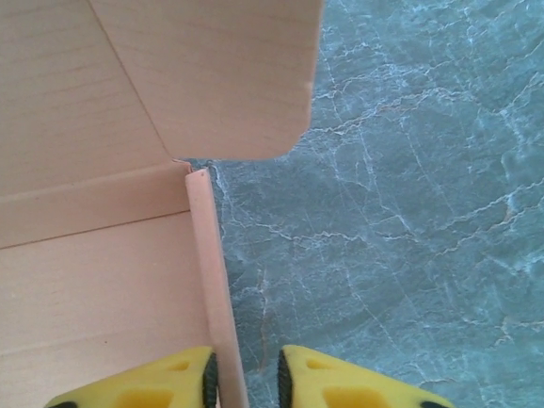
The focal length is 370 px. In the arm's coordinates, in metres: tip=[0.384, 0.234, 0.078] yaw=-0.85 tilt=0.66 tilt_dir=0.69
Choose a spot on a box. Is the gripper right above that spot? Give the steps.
Box: pixel (65, 273)
Where the gripper would land: (249, 361)
Offset right in the image ≈ -0.073 m
Offset up in the image ≈ 0.026 m
Image right, in the arm's axes = (cos(yaw), sin(yaw)) = (cos(-0.85), sin(-0.85)) = (0.660, -0.751)
Image up, in the arm's axes = (-sin(yaw), cos(yaw)) = (0.751, 0.660)
Move = offset right * image right + offset up * image up = -0.073 * (0.660, -0.751) + 0.026 * (0.751, 0.660) = (-0.029, 0.072) m
Goal = tip + move = (0.384, 0.234) + (-0.029, 0.072) = (0.355, 0.306) m
Distance to move = sqrt((-0.029)^2 + 0.072^2) = 0.078 m
Lined up (within 0.02 m)? 0.078 >= 0.02, so no
